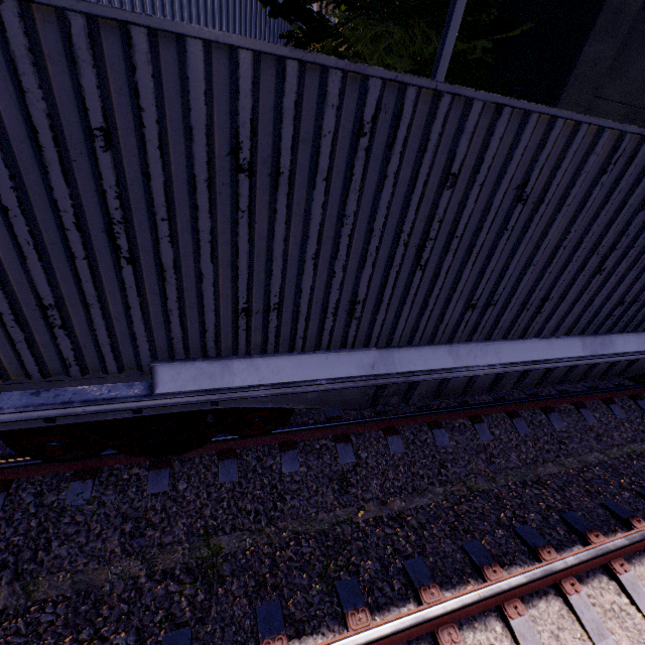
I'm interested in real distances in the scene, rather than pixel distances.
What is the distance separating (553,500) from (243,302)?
4869 millimetres

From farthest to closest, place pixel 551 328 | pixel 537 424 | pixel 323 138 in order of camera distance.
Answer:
1. pixel 537 424
2. pixel 551 328
3. pixel 323 138

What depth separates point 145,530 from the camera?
3387 millimetres

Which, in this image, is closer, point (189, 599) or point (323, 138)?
point (323, 138)

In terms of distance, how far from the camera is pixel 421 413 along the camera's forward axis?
4.92 m

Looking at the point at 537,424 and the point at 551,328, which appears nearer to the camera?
the point at 551,328

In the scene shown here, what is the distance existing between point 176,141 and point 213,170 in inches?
10.3

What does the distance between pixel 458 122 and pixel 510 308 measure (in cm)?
229

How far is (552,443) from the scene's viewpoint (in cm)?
520

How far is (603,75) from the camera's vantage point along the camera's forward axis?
709cm

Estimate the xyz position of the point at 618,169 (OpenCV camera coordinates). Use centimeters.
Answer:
(287, -148, 313)

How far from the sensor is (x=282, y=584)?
318 centimetres

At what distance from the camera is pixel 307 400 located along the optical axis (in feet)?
12.2

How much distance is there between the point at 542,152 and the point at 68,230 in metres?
3.74

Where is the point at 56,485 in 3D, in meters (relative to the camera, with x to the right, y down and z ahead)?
(-2.90, 1.78, 3.53)

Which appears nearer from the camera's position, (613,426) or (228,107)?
(228,107)

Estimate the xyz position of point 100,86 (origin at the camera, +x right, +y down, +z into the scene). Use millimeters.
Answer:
(-1245, -1324, 1807)

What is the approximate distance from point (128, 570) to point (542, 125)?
18.1 ft

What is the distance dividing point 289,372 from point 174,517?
81.8 inches

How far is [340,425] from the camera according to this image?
15.1 ft

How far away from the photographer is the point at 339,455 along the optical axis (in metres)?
4.37

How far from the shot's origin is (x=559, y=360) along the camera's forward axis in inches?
174

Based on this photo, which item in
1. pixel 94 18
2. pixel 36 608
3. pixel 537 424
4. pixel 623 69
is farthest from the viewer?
pixel 623 69
